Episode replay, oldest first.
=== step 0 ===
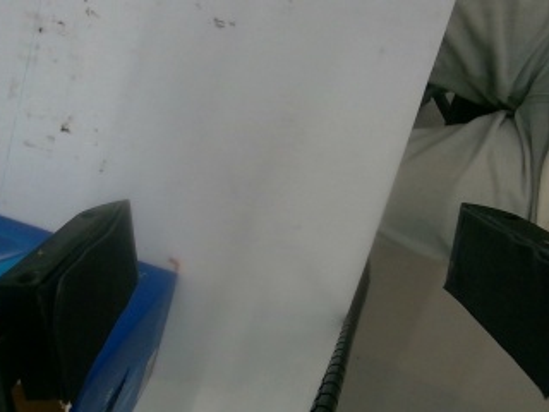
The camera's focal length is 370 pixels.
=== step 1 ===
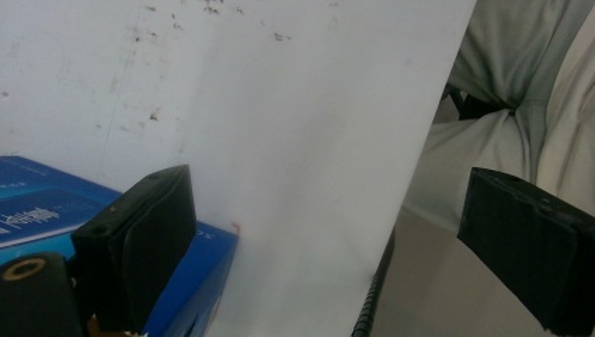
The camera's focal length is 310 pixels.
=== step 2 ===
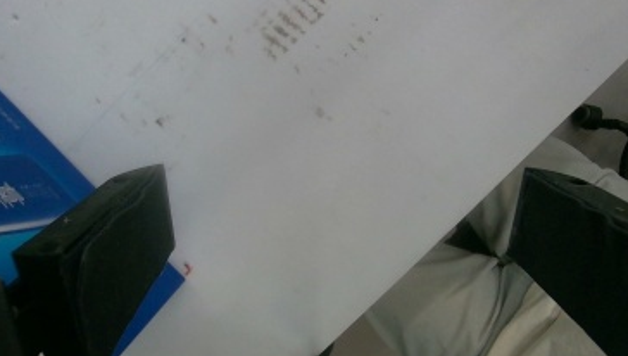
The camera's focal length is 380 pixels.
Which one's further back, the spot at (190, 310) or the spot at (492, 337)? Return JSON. {"estimate": "spot at (492, 337)"}
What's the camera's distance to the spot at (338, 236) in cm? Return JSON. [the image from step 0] {"estimate_cm": 29.8}
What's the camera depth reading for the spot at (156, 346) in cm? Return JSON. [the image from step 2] {"estimate_cm": 34.8}
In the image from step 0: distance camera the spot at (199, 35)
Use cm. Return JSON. {"estimate_cm": 27.8}
